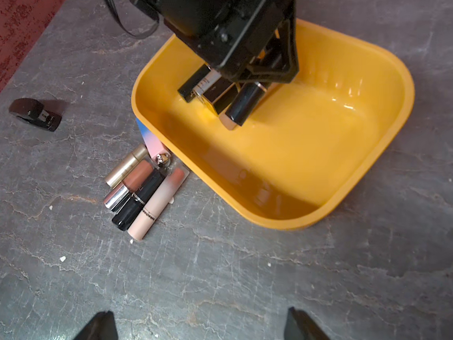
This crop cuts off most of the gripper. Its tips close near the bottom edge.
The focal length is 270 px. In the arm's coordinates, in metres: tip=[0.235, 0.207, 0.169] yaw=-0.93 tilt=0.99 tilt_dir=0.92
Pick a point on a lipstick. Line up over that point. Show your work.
Lipstick: at (137, 200)
Spot straight below the gripper: (269, 325)
Error right in the image ≈ -0.134 m
Error up in the image ≈ 0.118 m
Image right, in the arm's axes = (cos(yaw), sin(yaw)) = (cos(-0.93), sin(-0.93)) = (0.598, -0.802)
Image up, in the arm's axes = (-sin(yaw), cos(yaw)) = (0.802, 0.598)
Move = error right × image right + error up × image up = -0.134 × (0.598, -0.802) + 0.118 × (0.802, 0.598) = (0.015, 0.178) m
Target = tip + move = (0.235, 0.207) + (0.015, 0.178) = (0.250, 0.385) m
Distance to move = √(0.015² + 0.178²) = 0.179 m
Lined up before moving (within 0.02 m)? 0.179 ≥ 0.02, so no
